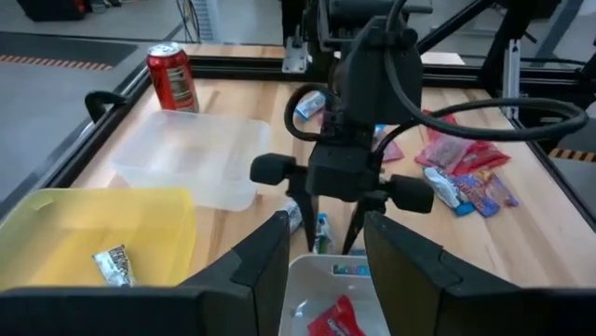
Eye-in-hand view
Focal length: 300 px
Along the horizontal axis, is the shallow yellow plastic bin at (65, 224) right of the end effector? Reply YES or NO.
NO
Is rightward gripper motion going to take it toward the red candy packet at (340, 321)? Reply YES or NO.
YES
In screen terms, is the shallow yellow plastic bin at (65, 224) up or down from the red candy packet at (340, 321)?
up
